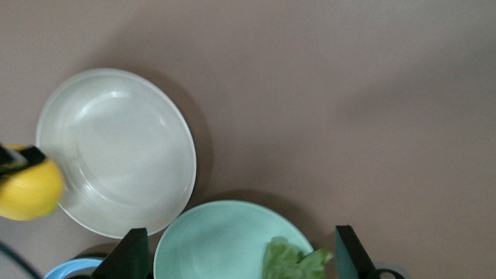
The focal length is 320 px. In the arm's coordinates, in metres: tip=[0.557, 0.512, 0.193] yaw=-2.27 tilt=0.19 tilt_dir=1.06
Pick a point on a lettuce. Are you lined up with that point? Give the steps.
Lettuce: at (291, 274)
Where the gripper would land: (284, 146)
Offset right in the picture ~ 0.009 m
Offset up in the picture ~ -0.140 m
Picture right, in the arm's axes = (cos(yaw), sin(yaw)) = (cos(-2.27), sin(-2.27)) = (-0.644, -0.765)
Picture up, in the arm's axes = (-sin(yaw), cos(yaw)) = (0.765, -0.644)
Move = offset right * picture right + offset up * picture up = 0.009 * (-0.644, -0.765) + (-0.140) * (0.765, -0.644) = (-0.113, 0.083) m
Target = tip + move = (0.557, 0.512) + (-0.113, 0.083) = (0.444, 0.595) m
Distance to move = sqrt((-0.113)**2 + 0.083**2) = 0.140 m
Lined up (within 0.02 m)? 0.140 >= 0.02, so no
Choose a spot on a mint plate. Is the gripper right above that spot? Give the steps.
Mint plate: at (209, 253)
Where the gripper would land: (284, 146)
Offset right in the picture ~ -0.091 m
Offset up in the picture ~ -0.138 m
Picture right, in the arm's axes = (cos(yaw), sin(yaw)) = (cos(-2.27), sin(-2.27)) = (-0.644, -0.765)
Picture up, in the arm's axes = (-sin(yaw), cos(yaw)) = (0.765, -0.644)
Move = offset right * picture right + offset up * picture up = -0.091 * (-0.644, -0.765) + (-0.138) * (0.765, -0.644) = (-0.047, 0.158) m
Target = tip + move = (0.557, 0.512) + (-0.047, 0.158) = (0.510, 0.670) m
Distance to move = sqrt((-0.047)**2 + 0.158**2) = 0.165 m
Lined up (within 0.02 m)? 0.165 >= 0.02, so no
